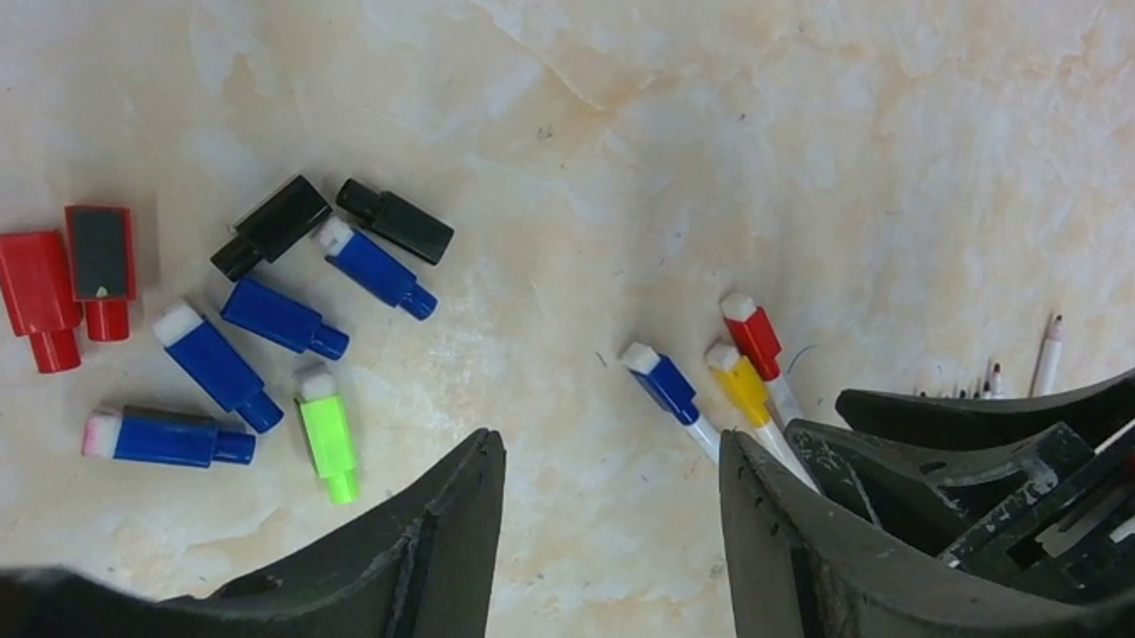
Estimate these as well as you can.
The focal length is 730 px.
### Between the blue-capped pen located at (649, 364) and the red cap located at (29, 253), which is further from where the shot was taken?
The blue-capped pen.

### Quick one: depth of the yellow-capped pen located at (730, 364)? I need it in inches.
About 11 inches.

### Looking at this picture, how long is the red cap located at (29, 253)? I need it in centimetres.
About 3 centimetres.

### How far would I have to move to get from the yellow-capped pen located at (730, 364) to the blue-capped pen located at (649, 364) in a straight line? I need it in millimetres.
About 40 millimetres.

